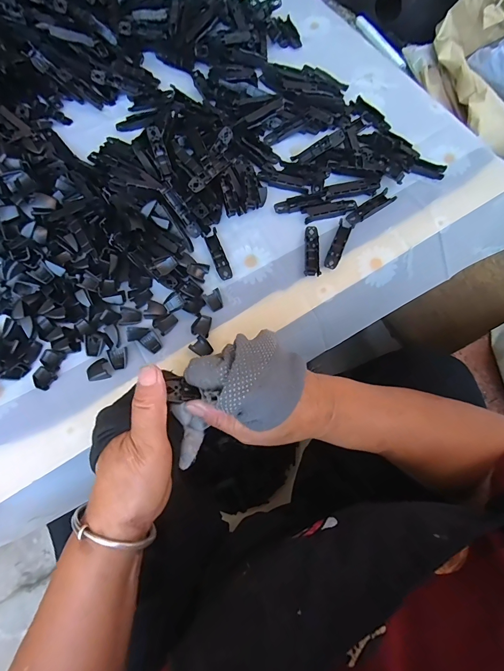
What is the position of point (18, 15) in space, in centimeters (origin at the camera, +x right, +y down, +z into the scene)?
(-28.4, -39.0, 42.0)

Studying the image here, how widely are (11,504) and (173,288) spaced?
252mm

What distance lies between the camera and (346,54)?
501 millimetres

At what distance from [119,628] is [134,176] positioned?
16.30 inches

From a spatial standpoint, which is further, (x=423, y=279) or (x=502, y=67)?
(x=502, y=67)

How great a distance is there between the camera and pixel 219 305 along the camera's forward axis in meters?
0.371

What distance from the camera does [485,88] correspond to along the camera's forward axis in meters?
0.525

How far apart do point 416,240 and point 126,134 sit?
38.1 cm

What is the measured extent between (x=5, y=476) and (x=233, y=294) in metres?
0.279

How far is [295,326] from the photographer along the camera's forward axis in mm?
376

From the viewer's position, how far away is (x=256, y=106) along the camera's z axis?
0.439 m

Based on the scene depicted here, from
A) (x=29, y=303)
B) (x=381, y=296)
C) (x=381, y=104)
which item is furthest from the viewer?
(x=381, y=104)

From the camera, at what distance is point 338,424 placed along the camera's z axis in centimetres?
27.8

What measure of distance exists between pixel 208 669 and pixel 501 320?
2.185ft

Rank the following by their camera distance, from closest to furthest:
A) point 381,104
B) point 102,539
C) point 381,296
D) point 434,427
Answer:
point 102,539 < point 434,427 < point 381,296 < point 381,104

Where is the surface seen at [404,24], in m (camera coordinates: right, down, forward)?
(0.279, -0.568, 0.629)

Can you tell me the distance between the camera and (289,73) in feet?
1.515

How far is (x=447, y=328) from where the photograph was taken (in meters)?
0.718

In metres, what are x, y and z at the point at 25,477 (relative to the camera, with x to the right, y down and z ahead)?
(-0.210, 0.132, 0.320)

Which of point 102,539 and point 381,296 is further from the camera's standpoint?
point 381,296

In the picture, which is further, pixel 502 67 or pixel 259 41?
pixel 502 67

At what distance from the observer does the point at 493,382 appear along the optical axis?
19.78 inches

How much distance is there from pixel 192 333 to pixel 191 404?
0.119 metres
